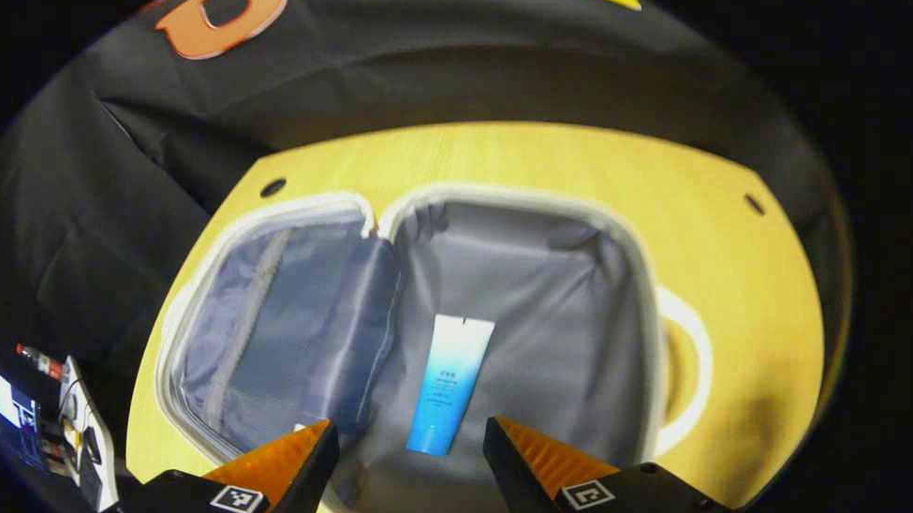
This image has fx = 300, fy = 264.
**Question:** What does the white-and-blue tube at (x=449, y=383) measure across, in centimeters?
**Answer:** around 3.8 cm

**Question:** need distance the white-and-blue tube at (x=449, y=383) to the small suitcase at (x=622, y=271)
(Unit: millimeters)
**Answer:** around 170 mm

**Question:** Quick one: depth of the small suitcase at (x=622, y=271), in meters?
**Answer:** around 0.194 m

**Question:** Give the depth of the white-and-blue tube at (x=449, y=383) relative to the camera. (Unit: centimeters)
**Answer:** around 21.0 cm

